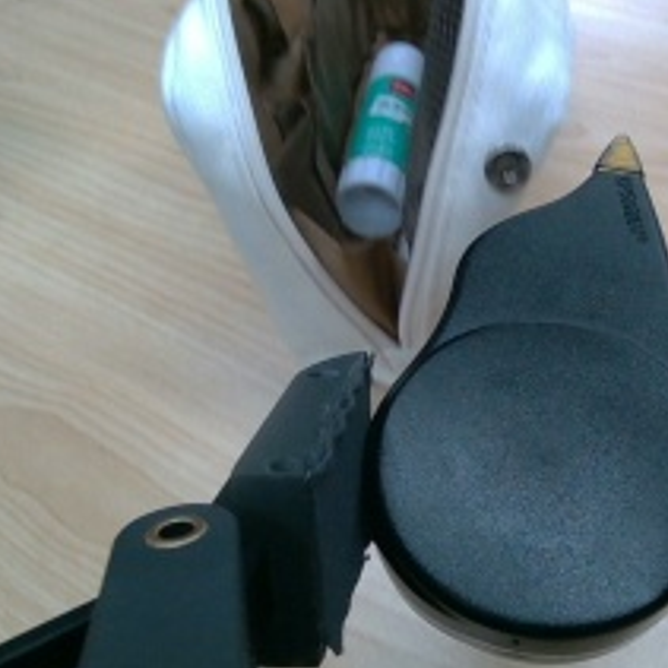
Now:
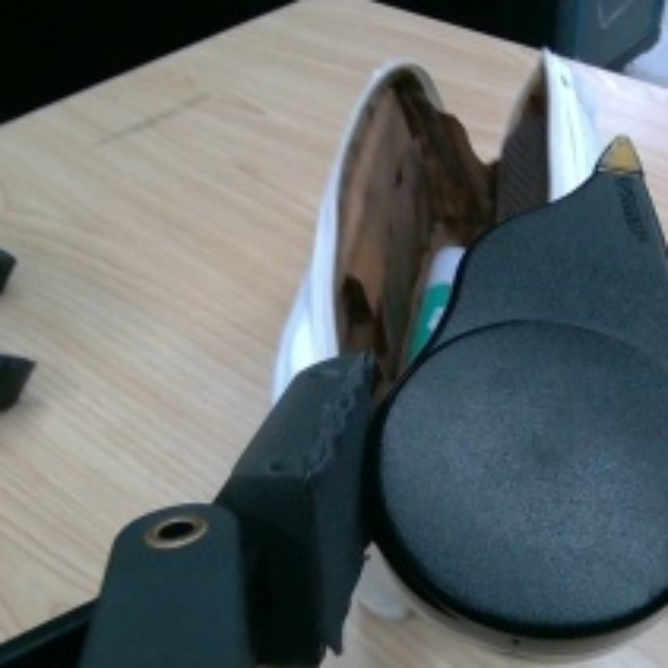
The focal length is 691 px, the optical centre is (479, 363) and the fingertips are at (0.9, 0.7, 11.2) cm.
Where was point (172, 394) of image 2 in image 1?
[102, 213]
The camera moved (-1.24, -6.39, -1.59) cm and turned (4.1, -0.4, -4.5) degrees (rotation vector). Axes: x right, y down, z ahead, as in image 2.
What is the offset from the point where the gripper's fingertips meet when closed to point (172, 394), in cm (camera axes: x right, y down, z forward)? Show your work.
In image 1: (102, 213)
Lens distortion: small
Without the rotation = (102, 213) rotated by (-4.1, 0.4, 4.5) degrees = (124, 236)
Disparity in y = 236 - 394 = -158 px
Pixels from centre = 236 - 363 = -127 px
Depth = (focal length * move down - pixels from centre * move ahead) / disparity = (691 * (-6.39) - (-127) * (-1.59)) / (-158) = (-4415.49 - 201.93) / (-158) = -4617.42 / (-158) = 29.2 cm
Right of the camera = (x - centre x) * depth / focal length = (172 - 479) * 29.2 / 691 = -13.0 cm
Down from the camera = (y - centre y) * depth / focal length = (394 - 363) * 29.2 / 691 = 1.3 cm
Offset = (right, down, depth) - fingertips = (-13.0, 1.3, 29.2) - (0.9, 0.7, 11.2) = (-13.9, 0.6, 18.0) cm
Between the fingers? no
